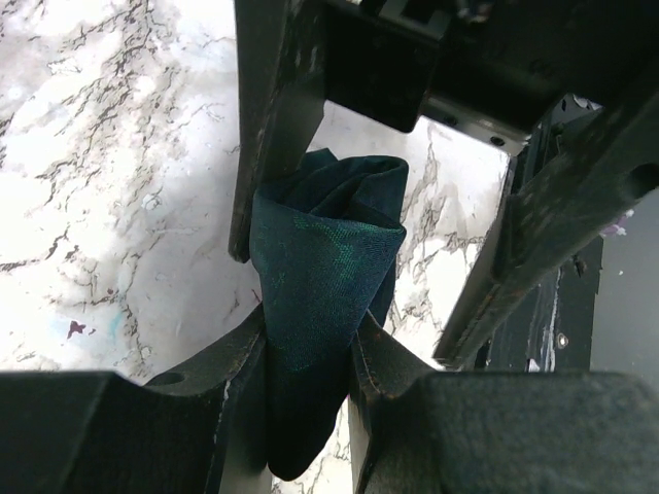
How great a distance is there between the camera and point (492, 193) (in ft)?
1.076

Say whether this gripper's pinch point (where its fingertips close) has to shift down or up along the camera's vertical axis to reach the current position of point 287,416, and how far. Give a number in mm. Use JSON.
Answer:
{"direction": "down", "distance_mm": 23}

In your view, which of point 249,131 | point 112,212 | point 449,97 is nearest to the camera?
point 249,131

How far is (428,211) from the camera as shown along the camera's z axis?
11.16 inches

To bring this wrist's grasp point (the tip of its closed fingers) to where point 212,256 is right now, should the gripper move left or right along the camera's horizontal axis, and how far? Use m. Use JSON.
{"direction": "left", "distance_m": 0.052}

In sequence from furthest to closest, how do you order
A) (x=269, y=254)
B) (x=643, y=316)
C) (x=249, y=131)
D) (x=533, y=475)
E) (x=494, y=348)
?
(x=643, y=316) → (x=494, y=348) → (x=249, y=131) → (x=269, y=254) → (x=533, y=475)

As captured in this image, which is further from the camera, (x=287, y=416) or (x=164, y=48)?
(x=164, y=48)

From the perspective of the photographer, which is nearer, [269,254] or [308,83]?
[269,254]

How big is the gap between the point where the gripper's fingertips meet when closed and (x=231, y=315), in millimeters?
63

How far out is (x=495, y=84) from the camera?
143mm

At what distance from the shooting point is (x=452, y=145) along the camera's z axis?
0.313 meters

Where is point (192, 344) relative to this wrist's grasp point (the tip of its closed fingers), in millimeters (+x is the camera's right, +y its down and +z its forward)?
(-57, 23, 33)

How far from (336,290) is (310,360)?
19 mm

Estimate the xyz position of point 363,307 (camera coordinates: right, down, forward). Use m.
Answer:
(0.008, 0.014, 0.099)

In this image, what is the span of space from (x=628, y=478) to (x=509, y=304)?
0.307ft

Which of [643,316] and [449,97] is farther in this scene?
[643,316]

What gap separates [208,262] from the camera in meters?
0.194

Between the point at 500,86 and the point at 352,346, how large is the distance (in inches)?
4.26

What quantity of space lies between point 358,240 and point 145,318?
0.125 m

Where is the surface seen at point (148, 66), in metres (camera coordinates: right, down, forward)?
(-0.091, -0.092, 0.197)

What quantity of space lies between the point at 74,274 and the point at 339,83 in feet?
0.433

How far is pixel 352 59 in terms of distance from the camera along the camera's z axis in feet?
0.468

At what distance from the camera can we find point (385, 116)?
164mm

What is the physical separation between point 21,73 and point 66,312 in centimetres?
10.2

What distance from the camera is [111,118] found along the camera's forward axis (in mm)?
183

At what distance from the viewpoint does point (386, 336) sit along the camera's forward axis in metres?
0.103

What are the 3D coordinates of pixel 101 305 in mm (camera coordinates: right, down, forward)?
(-96, 22, 166)
